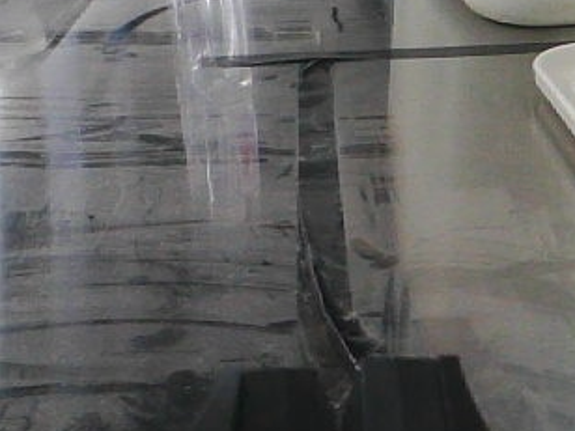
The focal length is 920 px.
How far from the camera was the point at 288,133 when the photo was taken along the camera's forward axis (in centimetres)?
38.6

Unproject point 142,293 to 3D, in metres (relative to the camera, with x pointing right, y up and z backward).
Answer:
(-0.043, -0.024, -0.279)

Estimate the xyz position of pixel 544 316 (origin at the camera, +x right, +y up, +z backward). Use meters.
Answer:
(0.073, -0.029, -0.257)

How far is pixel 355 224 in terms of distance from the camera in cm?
31.0

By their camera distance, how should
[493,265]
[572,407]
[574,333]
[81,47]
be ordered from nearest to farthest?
[572,407], [574,333], [493,265], [81,47]

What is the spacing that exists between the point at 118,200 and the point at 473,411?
0.254 meters

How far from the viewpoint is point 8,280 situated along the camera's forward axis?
289 millimetres

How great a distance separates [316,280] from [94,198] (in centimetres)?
10.1

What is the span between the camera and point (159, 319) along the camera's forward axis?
0.872 ft

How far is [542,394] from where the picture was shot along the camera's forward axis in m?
0.227

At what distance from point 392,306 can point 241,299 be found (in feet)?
0.147

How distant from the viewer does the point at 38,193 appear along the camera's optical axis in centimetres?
34.3

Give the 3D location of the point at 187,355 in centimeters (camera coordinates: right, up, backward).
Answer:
(-2.7, -3.8, -25.0)

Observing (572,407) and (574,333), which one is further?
(574,333)

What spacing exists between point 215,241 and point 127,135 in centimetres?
10.5

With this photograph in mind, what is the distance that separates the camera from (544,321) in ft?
0.835

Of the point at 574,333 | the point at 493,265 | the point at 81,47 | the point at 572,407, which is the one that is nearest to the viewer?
the point at 572,407

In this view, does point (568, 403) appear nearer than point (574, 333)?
Yes

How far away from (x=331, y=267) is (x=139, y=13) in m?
0.323

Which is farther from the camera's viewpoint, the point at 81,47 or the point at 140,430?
the point at 81,47

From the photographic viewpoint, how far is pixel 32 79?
18.04 inches

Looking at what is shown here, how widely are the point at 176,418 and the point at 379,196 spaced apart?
0.130 m

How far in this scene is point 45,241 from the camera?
1.018 ft
